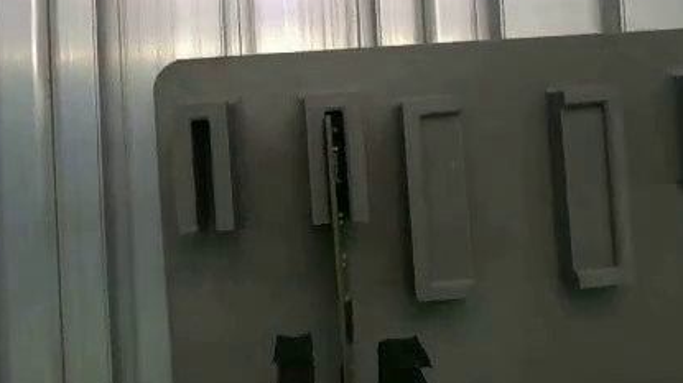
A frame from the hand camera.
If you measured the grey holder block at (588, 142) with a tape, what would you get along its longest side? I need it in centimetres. 5.8 cm.
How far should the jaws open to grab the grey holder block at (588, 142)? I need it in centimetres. 2.1 cm.
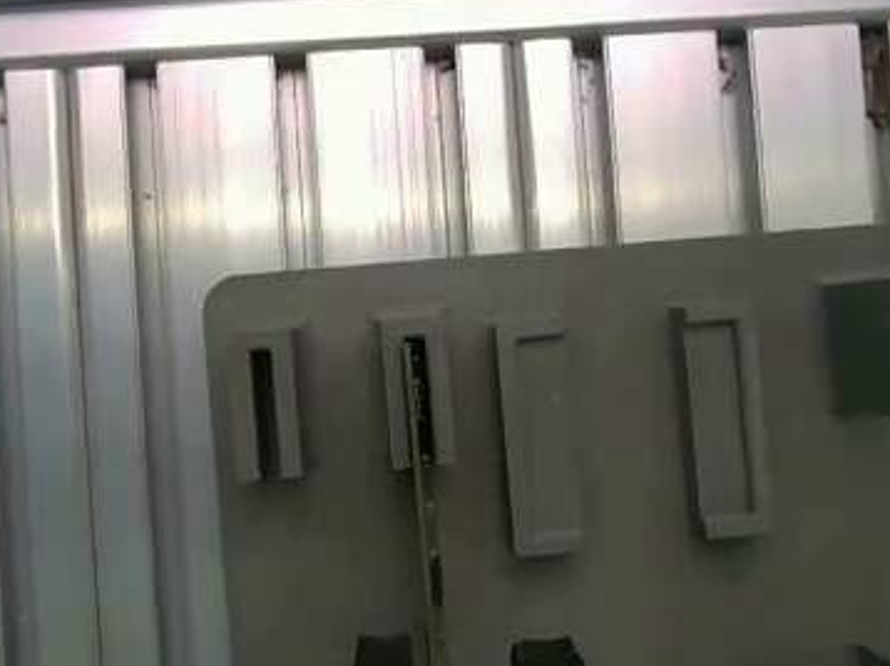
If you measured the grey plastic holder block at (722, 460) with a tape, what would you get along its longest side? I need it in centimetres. 5.8 cm.
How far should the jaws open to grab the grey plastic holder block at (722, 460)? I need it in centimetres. 2.0 cm.
